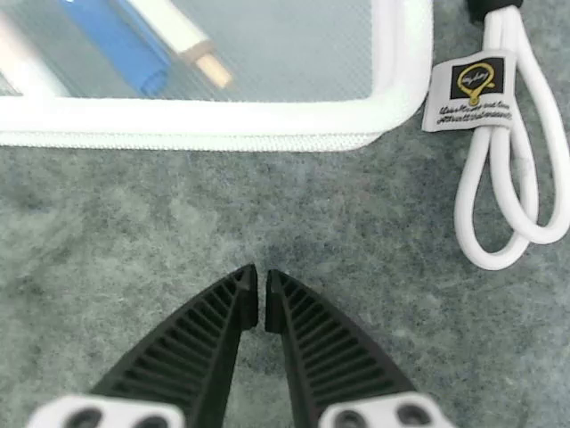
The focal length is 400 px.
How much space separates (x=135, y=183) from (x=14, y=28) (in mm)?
71

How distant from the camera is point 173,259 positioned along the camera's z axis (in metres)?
0.135

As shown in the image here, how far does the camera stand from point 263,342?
0.129 meters

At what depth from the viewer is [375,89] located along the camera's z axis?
14.4 centimetres

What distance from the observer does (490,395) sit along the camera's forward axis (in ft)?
0.433

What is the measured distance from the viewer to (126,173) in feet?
0.449

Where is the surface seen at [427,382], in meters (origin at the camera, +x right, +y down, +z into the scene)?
(0.045, 0.056, 0.134)

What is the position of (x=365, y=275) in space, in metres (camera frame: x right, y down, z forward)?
(0.025, 0.021, 0.138)

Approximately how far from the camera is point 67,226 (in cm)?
13.4

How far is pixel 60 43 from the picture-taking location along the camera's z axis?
14.1 cm

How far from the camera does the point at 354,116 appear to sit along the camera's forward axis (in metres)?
0.135

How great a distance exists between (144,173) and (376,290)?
8.9cm

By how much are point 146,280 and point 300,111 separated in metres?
0.076

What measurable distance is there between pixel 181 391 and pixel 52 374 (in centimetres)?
6.9

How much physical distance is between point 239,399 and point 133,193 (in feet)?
0.251

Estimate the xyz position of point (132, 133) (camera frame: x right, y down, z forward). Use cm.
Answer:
(-5.3, -2.7, 13.3)

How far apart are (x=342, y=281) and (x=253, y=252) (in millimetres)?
32

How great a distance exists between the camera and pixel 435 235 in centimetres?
14.2
